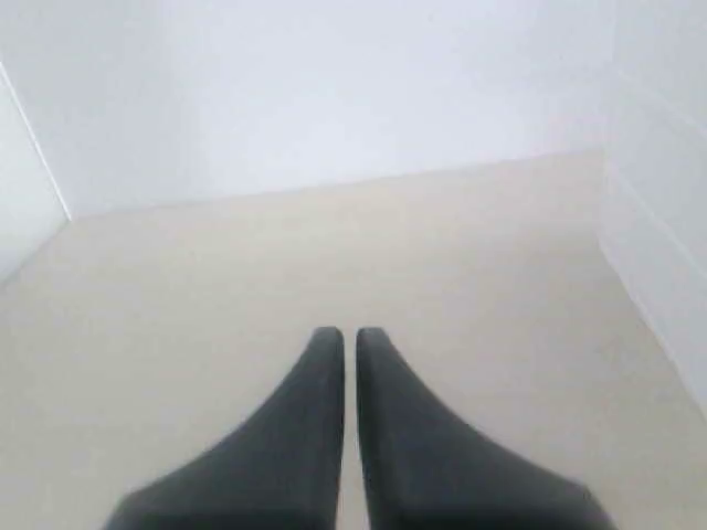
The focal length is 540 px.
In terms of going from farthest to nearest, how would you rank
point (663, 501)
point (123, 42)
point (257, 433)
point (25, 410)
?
point (123, 42), point (25, 410), point (663, 501), point (257, 433)

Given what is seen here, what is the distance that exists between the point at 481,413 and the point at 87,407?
10.72 inches

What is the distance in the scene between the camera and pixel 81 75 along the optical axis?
2.003 ft

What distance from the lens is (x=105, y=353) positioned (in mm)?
441

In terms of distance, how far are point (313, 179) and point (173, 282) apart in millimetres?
228

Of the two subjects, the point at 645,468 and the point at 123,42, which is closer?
the point at 645,468

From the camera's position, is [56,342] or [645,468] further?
[56,342]

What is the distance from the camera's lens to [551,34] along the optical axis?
0.588 metres

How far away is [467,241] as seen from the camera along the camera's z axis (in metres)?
0.519

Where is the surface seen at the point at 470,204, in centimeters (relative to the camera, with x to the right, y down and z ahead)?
(12.7, -3.8, 58.2)

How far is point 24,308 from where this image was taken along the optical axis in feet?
1.694

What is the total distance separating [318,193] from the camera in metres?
0.656

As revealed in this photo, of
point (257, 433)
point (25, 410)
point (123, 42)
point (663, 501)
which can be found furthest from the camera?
point (123, 42)

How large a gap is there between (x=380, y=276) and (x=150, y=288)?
218 millimetres

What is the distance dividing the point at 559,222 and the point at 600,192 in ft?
0.245

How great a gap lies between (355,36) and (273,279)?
28.2 cm

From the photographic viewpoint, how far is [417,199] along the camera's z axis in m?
0.608

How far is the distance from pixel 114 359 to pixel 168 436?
4.21 inches

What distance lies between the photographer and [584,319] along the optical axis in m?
0.402

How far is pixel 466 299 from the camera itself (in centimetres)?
44.0

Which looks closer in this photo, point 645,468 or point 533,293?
point 645,468

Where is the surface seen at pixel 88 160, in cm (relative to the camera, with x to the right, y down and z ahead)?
(-31.6, -9.6, 66.0)

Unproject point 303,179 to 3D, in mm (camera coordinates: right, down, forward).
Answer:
(-60, -76, 675)
